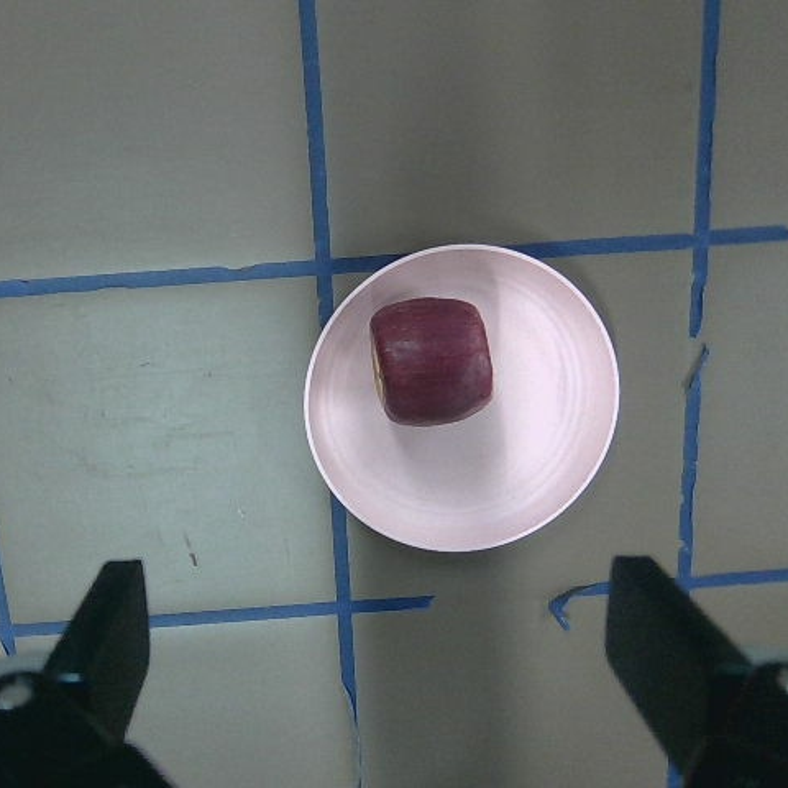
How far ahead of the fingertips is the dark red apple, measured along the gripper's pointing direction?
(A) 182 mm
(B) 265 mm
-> (B) 265 mm
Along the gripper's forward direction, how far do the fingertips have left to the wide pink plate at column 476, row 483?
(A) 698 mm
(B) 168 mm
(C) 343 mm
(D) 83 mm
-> (C) 343 mm
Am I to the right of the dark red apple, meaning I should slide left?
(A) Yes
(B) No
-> (B) No
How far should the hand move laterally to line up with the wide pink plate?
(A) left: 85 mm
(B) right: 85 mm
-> (B) right: 85 mm
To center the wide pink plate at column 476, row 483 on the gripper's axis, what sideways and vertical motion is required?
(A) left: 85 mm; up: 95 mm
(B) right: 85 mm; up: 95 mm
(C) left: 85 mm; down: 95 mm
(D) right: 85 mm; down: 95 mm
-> (D) right: 85 mm; down: 95 mm
